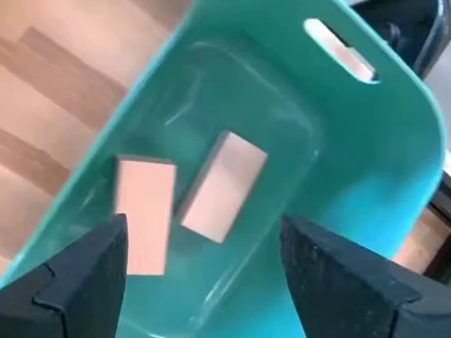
With respect to the gripper tips, the lateral displacement of the teal bin near x=378, y=163 is 10.4 cm right.
Depth-wise, along the approach, the teal bin near x=378, y=163 lies in front of the fingers by 10.2 cm.
